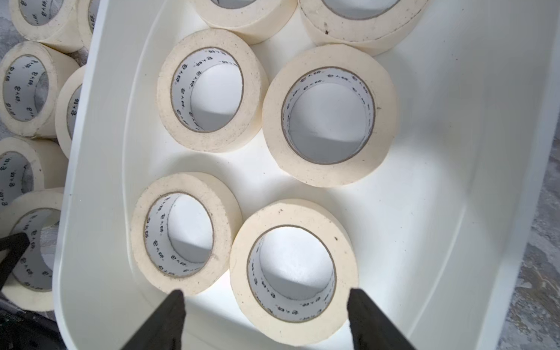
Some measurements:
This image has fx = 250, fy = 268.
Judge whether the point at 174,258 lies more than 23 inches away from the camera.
no

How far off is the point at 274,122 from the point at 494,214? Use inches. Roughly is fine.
roughly 7 inches

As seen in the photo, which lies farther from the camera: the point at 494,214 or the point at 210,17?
the point at 210,17

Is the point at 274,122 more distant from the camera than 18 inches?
no

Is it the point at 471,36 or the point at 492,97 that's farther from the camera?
the point at 471,36

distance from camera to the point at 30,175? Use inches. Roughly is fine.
roughly 13 inches

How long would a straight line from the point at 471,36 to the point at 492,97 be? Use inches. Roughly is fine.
roughly 3 inches

